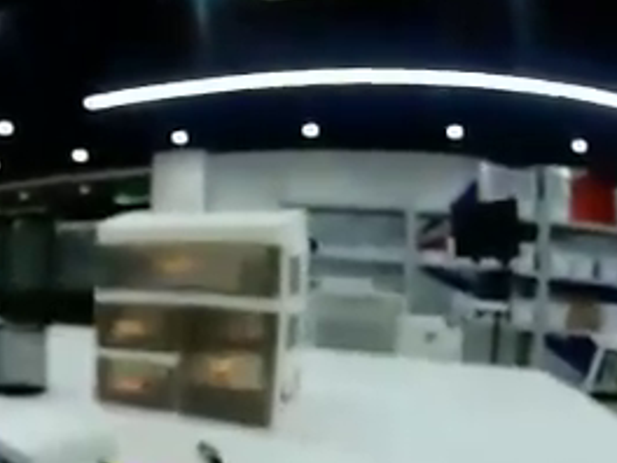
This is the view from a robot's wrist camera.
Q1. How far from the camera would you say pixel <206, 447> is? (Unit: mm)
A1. approx. 423mm

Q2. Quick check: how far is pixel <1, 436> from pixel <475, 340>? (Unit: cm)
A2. approx. 332.2cm

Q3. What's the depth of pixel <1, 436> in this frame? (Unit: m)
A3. approx. 0.349m

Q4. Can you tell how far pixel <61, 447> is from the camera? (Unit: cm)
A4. approx. 34.5cm

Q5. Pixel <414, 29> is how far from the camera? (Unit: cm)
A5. approx. 334.7cm

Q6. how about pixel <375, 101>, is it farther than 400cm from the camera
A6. yes

